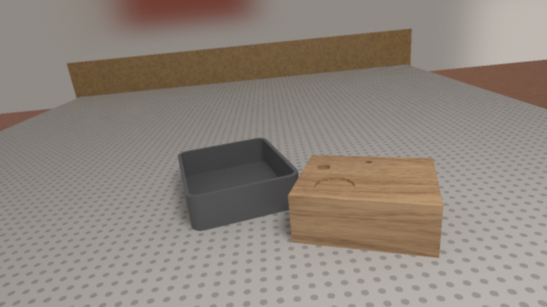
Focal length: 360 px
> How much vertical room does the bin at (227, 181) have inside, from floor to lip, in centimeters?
~3.4 cm
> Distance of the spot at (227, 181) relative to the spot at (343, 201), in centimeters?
~20.0 cm
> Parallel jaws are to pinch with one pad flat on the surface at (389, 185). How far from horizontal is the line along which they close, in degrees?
~90 deg
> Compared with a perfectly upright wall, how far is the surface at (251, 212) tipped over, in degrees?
~0 deg
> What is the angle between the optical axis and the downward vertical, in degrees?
~69 deg
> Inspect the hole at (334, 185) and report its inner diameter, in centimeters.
~3.6 cm
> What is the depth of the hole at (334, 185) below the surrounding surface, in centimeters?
~0.3 cm
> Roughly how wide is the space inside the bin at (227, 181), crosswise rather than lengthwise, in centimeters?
~11.2 cm
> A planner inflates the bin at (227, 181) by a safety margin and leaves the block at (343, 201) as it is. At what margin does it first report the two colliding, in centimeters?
~1.0 cm
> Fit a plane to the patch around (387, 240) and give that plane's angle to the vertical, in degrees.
~0 deg
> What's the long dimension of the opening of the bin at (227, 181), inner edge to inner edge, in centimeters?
~13.8 cm
